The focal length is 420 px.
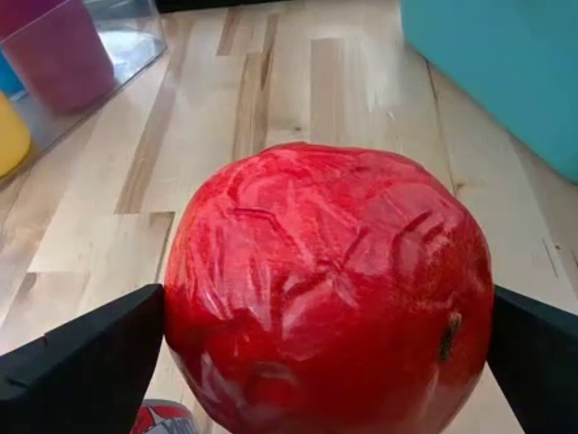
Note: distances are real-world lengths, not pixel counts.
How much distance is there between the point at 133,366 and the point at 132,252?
0.595 feet

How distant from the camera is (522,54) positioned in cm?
23.8

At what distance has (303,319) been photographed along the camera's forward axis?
76mm

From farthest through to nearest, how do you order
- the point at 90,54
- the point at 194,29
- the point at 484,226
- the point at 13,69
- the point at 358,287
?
the point at 194,29, the point at 90,54, the point at 13,69, the point at 484,226, the point at 358,287

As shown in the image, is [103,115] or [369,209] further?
[103,115]

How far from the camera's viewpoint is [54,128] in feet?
1.072

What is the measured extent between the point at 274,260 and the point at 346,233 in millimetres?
15

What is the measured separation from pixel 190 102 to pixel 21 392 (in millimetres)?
321

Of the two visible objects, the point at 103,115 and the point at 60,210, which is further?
the point at 103,115

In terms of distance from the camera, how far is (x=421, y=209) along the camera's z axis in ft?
0.285

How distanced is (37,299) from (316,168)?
0.723ft

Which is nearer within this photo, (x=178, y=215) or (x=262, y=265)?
(x=262, y=265)

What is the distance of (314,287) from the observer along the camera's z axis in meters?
0.077

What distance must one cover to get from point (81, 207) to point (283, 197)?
0.241 m

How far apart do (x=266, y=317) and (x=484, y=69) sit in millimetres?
263

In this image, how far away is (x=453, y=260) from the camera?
0.273 feet

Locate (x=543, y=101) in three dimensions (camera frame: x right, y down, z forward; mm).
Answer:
(143, -65, 239)

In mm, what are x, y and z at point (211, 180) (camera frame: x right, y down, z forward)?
(-19, -9, 103)

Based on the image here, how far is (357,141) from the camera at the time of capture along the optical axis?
300 millimetres

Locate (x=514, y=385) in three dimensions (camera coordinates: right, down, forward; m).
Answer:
(0.049, 0.037, 0.091)

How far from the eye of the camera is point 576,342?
75 millimetres

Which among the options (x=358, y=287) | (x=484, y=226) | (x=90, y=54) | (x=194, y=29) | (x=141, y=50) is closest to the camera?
(x=358, y=287)

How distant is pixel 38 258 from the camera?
0.853 feet
